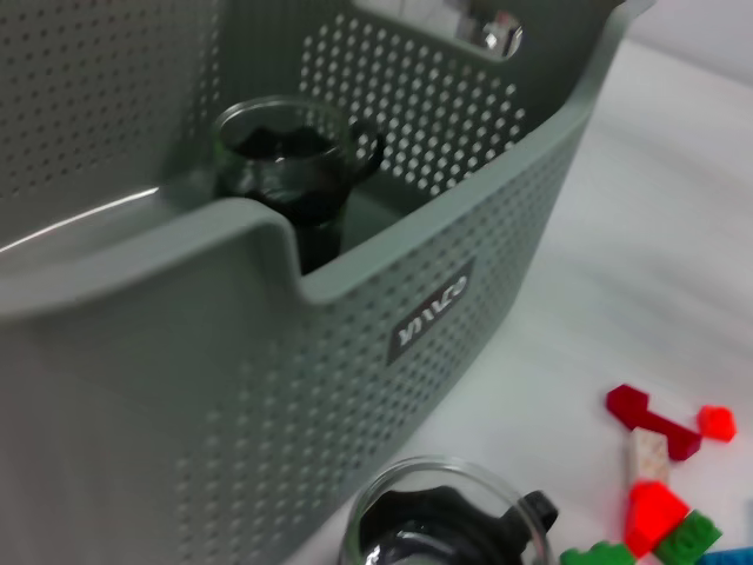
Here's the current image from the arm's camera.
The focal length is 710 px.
Operator: Does dragging the white block at (647, 447) rightward take it away from the middle of the image? Answer in JSON.
Robot: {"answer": "yes"}
Operator: Which direction, left or right, would a camera pan that heads toward the small red cube at (718, 424)? Answer in JSON.
Robot: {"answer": "right"}
